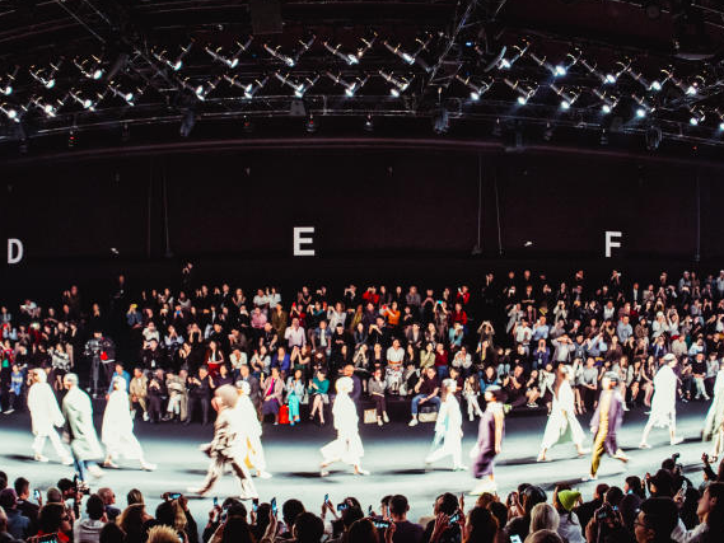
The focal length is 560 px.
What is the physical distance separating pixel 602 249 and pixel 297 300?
8381 mm

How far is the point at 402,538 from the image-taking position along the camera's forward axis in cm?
374

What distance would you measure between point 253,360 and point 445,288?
5823 millimetres

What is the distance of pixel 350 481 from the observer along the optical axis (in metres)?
7.76

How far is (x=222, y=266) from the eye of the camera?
14.6m

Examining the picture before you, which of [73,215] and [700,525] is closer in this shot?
[700,525]

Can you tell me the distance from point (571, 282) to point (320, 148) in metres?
7.56

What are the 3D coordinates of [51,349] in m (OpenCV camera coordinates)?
(-7.24, 1.81, 12.65)

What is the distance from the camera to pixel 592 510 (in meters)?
4.75

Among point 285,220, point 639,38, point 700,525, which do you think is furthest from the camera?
point 285,220

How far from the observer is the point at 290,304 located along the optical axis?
14.4m

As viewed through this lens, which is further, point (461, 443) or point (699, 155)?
point (699, 155)

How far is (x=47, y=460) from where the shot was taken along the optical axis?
833 centimetres

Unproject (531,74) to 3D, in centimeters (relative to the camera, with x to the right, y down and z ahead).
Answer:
(295, -345, 1014)

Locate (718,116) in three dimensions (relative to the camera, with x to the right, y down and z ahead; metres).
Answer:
(7.23, -3.14, 11.96)

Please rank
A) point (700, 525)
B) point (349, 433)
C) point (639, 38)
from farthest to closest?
point (639, 38)
point (349, 433)
point (700, 525)

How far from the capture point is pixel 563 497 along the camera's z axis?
482cm

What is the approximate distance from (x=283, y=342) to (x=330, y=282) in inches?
96.1

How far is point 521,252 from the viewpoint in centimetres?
1519

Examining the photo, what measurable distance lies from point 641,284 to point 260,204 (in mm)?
10549

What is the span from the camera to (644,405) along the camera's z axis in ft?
38.0

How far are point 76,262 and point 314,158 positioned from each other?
709 cm
